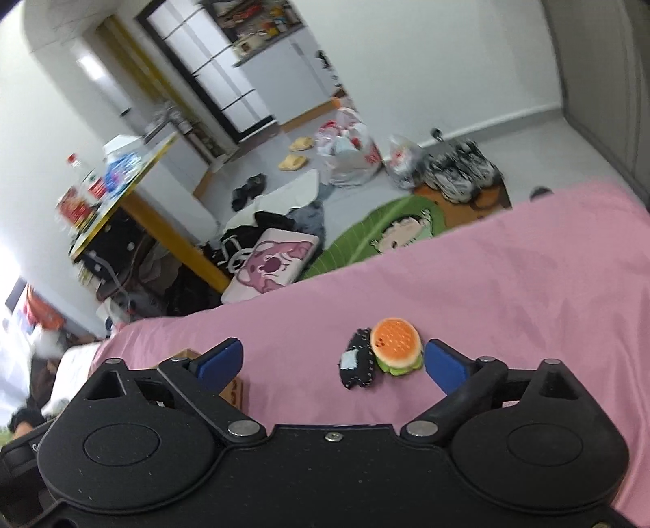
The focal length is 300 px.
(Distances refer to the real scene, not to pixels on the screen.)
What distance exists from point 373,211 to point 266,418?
3.216ft

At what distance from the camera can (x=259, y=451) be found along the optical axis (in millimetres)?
51

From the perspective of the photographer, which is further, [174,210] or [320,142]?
[174,210]

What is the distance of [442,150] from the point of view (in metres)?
1.046

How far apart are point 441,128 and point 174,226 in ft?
4.792

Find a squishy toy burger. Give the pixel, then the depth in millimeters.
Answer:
(396, 345), 280 millimeters

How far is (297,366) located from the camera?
0.356 metres

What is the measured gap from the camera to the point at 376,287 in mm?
364

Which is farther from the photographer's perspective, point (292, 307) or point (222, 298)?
point (222, 298)

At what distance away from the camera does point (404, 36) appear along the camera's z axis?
0.863 meters

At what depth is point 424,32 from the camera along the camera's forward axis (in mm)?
834

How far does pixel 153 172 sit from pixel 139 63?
5.983ft

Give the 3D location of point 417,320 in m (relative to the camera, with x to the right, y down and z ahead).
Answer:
(0.089, 0.055, 0.311)

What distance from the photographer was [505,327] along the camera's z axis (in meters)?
0.251

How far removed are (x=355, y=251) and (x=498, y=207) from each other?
53.8cm

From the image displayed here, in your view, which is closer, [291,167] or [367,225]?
[367,225]

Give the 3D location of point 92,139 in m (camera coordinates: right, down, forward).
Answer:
(-1.230, -0.657, 1.068)

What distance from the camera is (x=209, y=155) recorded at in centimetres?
272.1
